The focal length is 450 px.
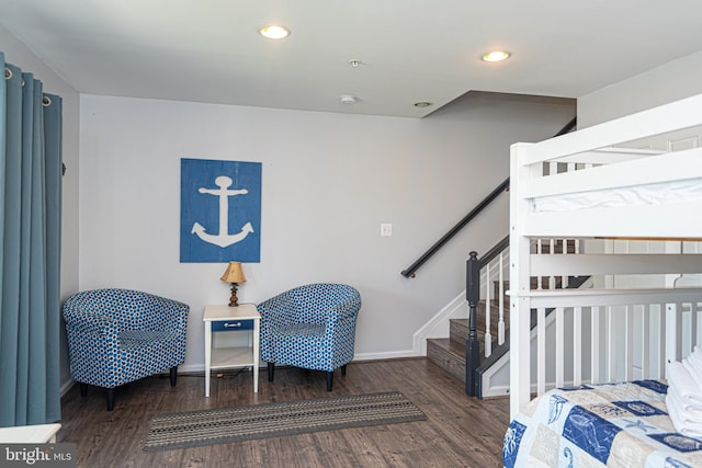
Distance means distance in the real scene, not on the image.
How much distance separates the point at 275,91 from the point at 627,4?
237 cm

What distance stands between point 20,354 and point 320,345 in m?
1.88

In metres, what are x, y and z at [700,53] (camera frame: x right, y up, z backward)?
(2.10, 1.09, -2.71)

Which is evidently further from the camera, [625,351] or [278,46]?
[278,46]

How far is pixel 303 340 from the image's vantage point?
11.5 ft

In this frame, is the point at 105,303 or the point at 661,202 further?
the point at 105,303

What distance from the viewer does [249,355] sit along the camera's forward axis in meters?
3.69

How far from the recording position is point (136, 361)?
3.12 metres

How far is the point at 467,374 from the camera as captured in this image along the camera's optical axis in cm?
343

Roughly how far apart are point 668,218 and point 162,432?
2796mm

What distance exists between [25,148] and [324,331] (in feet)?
7.43

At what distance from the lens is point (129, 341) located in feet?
10.5

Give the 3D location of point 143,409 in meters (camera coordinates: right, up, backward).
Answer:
(-1.42, -1.20, -3.09)

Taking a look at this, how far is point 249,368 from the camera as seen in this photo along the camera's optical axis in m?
3.95

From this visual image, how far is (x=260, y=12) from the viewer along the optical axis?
2.22 metres

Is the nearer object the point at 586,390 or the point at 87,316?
the point at 586,390

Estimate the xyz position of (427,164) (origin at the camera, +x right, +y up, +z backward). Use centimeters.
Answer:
(75, 68, -443)

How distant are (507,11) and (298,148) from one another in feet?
7.61

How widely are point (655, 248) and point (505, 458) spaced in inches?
83.2

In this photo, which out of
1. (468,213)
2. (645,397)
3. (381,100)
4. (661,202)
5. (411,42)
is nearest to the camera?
(661,202)

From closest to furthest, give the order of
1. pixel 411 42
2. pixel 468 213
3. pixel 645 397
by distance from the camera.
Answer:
pixel 645 397
pixel 411 42
pixel 468 213

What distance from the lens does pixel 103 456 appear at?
243cm

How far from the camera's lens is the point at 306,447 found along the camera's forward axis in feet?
8.43
